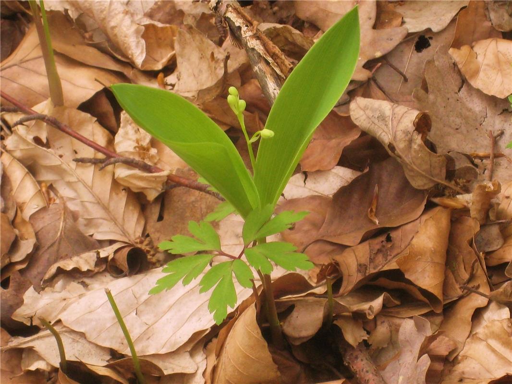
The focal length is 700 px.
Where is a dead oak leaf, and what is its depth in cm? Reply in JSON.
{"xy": [401, 138], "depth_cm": 35.8}
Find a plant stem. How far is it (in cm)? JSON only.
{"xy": [58, 343], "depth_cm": 32.0}
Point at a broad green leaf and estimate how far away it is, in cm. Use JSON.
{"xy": [306, 104], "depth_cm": 28.5}
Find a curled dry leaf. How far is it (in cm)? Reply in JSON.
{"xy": [80, 178], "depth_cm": 42.5}
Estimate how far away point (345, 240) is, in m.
0.36
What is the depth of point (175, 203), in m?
0.41
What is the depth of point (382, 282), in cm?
34.2
